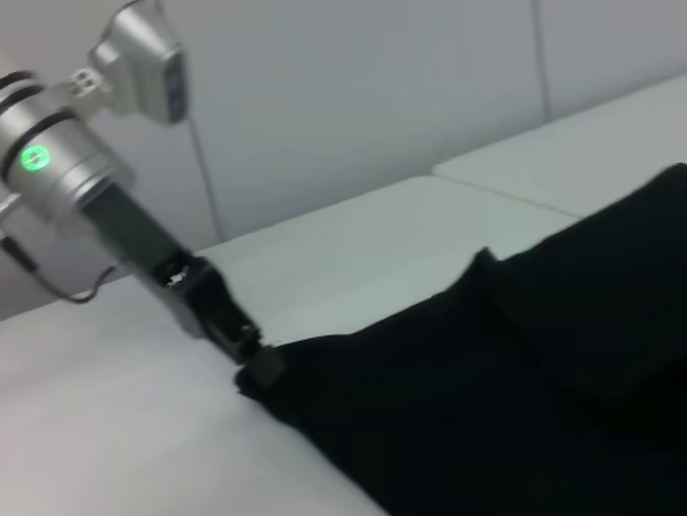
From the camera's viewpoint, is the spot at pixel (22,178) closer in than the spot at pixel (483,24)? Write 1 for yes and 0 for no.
1
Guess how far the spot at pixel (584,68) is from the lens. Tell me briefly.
Estimated at 97.1 centimeters.
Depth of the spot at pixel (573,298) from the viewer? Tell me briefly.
53.8 centimeters from the camera.
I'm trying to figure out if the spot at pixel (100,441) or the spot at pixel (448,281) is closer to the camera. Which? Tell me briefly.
That would be the spot at pixel (100,441).
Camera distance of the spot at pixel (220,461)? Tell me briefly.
Estimated at 45.7 centimeters.
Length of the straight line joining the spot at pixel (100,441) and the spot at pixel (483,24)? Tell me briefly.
About 61.1 centimeters apart.
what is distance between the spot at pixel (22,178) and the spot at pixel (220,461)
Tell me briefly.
About 18.8 centimeters.
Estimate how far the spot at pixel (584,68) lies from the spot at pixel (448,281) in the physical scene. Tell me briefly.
Straight line: 48.0 centimeters.
